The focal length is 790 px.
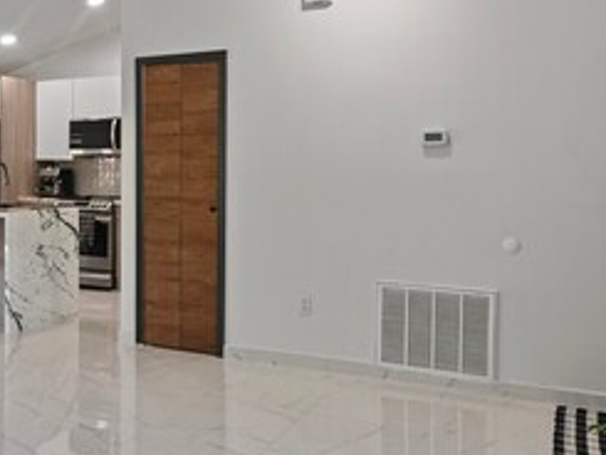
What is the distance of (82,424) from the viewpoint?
13.4ft

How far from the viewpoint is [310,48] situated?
521cm

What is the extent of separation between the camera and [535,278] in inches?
191

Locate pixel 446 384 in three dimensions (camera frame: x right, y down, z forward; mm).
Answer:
(825, 932, 5119)

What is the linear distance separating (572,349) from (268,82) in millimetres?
2428

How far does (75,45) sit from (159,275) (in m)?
4.63

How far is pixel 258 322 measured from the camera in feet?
18.1

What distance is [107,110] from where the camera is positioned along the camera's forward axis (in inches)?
349

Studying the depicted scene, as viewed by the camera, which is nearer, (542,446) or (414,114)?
(542,446)

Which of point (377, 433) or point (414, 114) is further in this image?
point (414, 114)

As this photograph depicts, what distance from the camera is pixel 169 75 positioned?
563cm

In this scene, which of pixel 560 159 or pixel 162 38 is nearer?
pixel 560 159

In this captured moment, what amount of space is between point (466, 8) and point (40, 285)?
3.91 metres

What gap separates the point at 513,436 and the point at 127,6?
12.5ft

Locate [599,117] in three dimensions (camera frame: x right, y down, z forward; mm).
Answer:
(1589, -625, 4657)

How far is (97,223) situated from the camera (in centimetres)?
841

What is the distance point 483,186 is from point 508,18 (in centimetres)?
99

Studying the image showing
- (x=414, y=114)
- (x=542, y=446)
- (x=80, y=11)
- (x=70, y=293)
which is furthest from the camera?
(x=80, y=11)

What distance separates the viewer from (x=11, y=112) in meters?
9.09

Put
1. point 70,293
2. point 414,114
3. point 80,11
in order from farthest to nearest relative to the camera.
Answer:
point 80,11, point 70,293, point 414,114

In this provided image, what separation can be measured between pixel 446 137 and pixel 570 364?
1444mm

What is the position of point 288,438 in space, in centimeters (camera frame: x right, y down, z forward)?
(-10, 104, 407)

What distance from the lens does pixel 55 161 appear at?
30.5 ft
